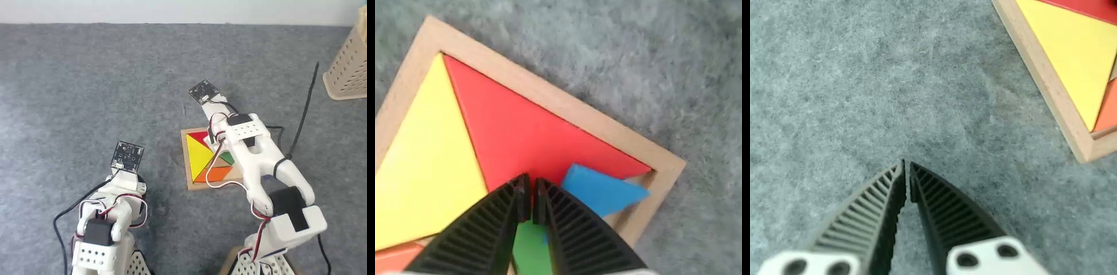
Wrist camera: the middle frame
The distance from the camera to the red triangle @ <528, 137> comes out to 12.7 cm.
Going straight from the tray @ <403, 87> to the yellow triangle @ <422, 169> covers 3.5 cm.
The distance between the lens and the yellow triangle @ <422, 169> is 12.5 cm.
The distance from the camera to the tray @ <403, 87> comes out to 11.7 cm.
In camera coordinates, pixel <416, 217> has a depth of 13.0 cm.
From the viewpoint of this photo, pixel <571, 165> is 13.2 cm away.
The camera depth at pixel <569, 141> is 13.0 cm.
